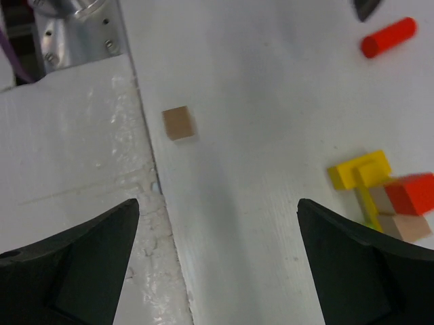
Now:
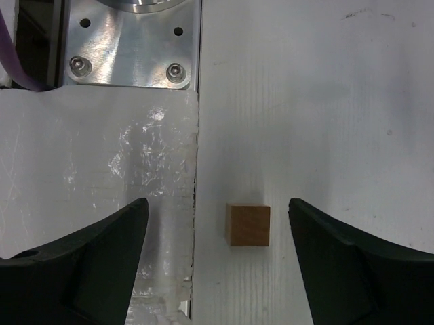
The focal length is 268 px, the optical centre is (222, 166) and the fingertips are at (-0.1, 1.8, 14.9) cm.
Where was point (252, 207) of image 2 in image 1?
[175, 108]
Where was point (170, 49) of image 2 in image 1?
[103, 33]
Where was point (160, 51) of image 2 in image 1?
[98, 36]
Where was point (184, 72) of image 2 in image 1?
[115, 43]
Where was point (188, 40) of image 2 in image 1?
[113, 24]
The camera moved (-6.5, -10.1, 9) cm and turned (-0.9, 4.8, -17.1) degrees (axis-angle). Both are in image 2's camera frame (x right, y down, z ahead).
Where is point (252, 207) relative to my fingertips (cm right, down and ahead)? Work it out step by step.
In image 1: (175, 108)
Lens distortion: small
Corrected for the turn = (175, 108) rotated by (0.9, -4.8, 17.1) degrees = (172, 88)
Parallax in y = 88 - 207 = -119 px
Pixels from centre = 88 - 166 = -78 px
Depth = (focal length * move down - pixels from centre * move ahead) / parallax = (268 * (-10.1) - (-78) * 9) / (-119) = (-2706.8 - (-702)) / (-119) = -2004.8 / (-119) = 16.8 cm
Right of the camera = (x - centre x) * depth / focal length = (252 - 222) * 16.8 / 268 = 1.9 cm
Down from the camera = (y - centre y) * depth / focal length = (207 - 166) * 16.8 / 268 = 2.6 cm
Offset = (right, down, depth) - fingertips = (1.9, 2.6, 16.8) - (-0.1, 1.8, 14.9) = (2.0, 0.8, 1.9) cm
Would the fingertips close on that exact spot? no
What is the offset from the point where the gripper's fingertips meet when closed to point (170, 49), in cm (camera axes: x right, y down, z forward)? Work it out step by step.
In image 1: (103, 33)
Lens distortion: small
Corrected for the turn = (103, 33) rotated by (0.9, -4.8, 17.1) degrees = (122, -11)
Parallax in y = -11 - 49 = -60 px
Pixels from centre = -11 - 166 = -177 px
Depth = (focal length * move down - pixels from centre * move ahead) / parallax = (268 * (-10.1) - (-177) * 9) / (-60) = (-2706.8 - (-1593)) / (-60) = -1113.8 / (-60) = 18.6 cm
Right of the camera: about -3.7 cm
Down from the camera: about -8.3 cm
Offset = (right, down, depth) - fingertips = (-3.7, -8.3, 18.6) - (-0.1, 1.8, 14.9) = (-3.6, -10.1, 3.7) cm
Would the fingertips close on that exact spot? no
